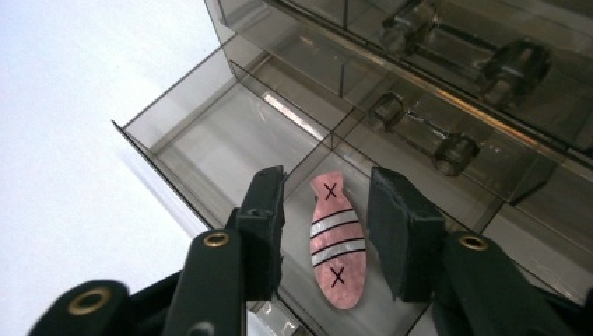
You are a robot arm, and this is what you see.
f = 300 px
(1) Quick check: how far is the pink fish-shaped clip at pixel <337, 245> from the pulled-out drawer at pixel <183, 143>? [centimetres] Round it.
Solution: 10 centimetres.
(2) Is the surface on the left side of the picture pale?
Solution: Yes, it is whitish.
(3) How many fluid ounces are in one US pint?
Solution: There are 16 US fluid ounces in one US pint.
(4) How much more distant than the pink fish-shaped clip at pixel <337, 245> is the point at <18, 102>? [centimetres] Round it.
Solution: 8 centimetres.
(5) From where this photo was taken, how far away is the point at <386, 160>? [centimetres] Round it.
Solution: 15 centimetres.
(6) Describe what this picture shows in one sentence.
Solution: A black two-fingered gripper is held over an open compartment of a clear, smoky plastic drawer unit, with a pink fish-shaped item with white stripes and black markings between its fingers.
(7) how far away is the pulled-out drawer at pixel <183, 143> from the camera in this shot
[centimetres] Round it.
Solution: 17 centimetres.
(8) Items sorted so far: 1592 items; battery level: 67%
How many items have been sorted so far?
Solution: 1592 items have been sorted so far.
